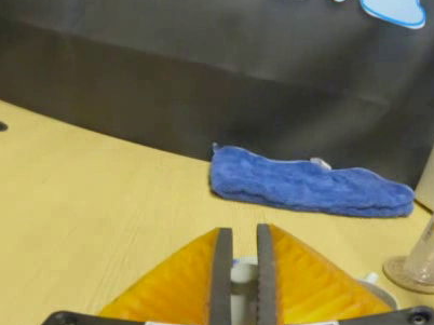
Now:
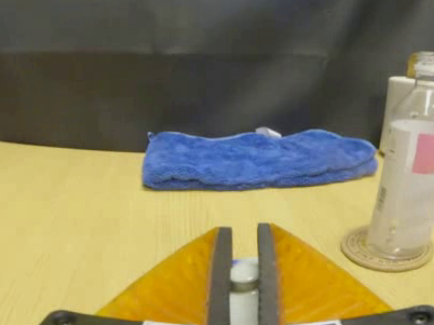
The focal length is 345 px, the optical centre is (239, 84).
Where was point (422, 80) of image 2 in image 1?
out of view
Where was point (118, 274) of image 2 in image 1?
hidden
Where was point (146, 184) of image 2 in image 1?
[215, 191]
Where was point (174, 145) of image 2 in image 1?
[240, 160]
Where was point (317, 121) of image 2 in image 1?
[364, 161]
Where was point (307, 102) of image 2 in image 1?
[359, 142]
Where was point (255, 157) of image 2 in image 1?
[311, 183]
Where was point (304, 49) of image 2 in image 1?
[371, 94]
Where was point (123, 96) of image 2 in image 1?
[199, 106]
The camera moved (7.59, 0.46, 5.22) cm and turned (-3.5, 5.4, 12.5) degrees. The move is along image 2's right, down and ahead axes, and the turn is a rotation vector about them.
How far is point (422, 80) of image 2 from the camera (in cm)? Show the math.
In image 1: out of view, so can't triangulate
Estimated depth ≈ 24.0 cm
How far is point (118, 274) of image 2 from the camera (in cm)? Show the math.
In image 1: hidden, so can't triangulate
Estimated depth ≈ 22.3 cm
